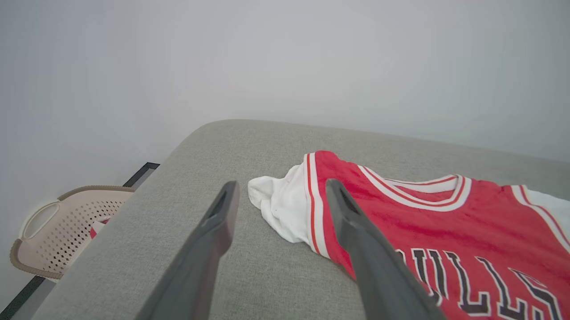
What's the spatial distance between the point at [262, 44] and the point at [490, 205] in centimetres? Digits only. 50
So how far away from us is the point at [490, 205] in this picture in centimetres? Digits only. 27
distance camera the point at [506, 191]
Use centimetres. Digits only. 28
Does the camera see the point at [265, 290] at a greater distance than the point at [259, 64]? No
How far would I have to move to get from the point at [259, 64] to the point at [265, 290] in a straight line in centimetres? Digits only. 48
